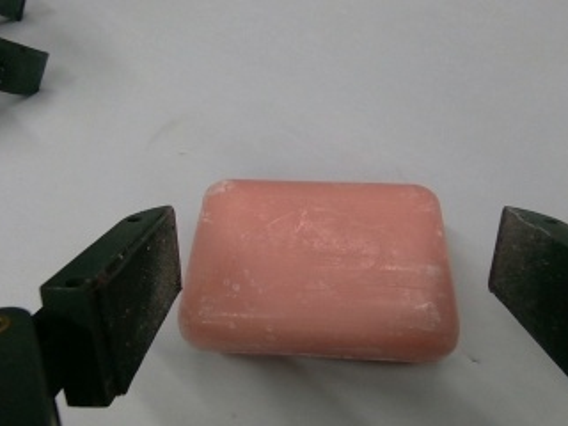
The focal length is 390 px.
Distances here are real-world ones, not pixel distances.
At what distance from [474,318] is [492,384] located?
0.067 feet

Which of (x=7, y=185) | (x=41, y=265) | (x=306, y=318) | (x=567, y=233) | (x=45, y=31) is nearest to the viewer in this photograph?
(x=567, y=233)

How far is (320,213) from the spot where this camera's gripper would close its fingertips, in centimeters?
0.9

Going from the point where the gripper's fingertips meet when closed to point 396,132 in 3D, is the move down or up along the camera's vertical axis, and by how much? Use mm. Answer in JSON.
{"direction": "up", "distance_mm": 43}

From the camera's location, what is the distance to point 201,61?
0.209 meters

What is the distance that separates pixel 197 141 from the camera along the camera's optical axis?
177mm

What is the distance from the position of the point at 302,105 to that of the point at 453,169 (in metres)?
0.075

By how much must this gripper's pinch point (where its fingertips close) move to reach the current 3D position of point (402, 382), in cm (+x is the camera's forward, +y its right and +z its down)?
(0.5, 2.2, 4.6)

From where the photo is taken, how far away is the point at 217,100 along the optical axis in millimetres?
192

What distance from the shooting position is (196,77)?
20.2cm

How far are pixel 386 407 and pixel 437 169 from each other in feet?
0.311

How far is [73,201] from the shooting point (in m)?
0.164

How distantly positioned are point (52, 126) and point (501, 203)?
0.670ft

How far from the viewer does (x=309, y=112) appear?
0.182m

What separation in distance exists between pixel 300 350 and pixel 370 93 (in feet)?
0.430

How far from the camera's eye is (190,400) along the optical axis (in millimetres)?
119

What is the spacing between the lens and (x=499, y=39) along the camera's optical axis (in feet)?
0.659

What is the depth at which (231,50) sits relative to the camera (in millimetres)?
212

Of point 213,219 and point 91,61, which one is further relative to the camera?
point 91,61

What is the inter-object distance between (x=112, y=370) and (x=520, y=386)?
11.4 centimetres

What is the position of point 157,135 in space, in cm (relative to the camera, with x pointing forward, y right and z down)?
(18.2, -5.9, -3.6)

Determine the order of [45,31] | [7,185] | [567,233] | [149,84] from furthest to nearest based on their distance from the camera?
[45,31], [149,84], [7,185], [567,233]

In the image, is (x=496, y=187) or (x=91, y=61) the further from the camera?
(x=91, y=61)

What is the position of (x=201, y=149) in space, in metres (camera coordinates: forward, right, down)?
(0.174, -0.037, -0.028)

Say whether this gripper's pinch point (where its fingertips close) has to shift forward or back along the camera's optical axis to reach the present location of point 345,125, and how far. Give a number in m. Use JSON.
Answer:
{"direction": "forward", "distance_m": 0.064}

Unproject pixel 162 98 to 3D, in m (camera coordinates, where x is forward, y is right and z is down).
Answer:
(0.195, -0.060, -0.057)
